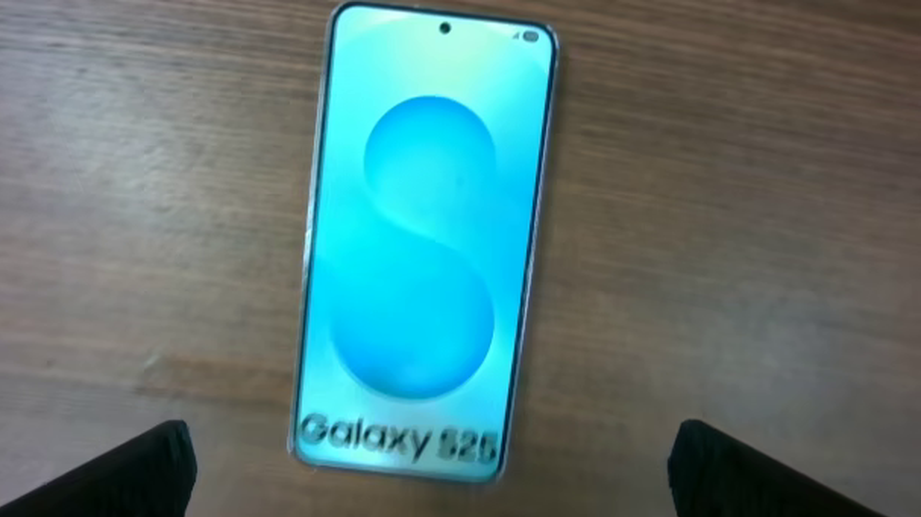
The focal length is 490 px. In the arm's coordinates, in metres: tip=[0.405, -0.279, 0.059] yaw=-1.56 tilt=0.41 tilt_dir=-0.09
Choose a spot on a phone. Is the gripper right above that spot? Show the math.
Phone: pixel (433, 115)
Spot straight below the gripper: (424, 370)
Gap right in the picture: about 0.002 m
Gap up in the picture: about 0.080 m
Picture right, in the arm's axes = (cos(yaw), sin(yaw)) = (cos(-1.56), sin(-1.56)) = (0.011, -1.000)
Picture up, in the arm's axes = (-sin(yaw), cos(yaw)) = (1.000, 0.011)
Move = gap right * picture right + gap up * picture up = 0.002 * (0.011, -1.000) + 0.080 * (1.000, 0.011) = (0.080, -0.001) m
Target = tip + move = (0.405, -0.279) + (0.080, -0.001) = (0.485, -0.280) m
Length of the move = sqrt(0.080^2 + (-0.001)^2) = 0.080 m
Lined up (within 0.02 m)? 0.080 >= 0.02, so no
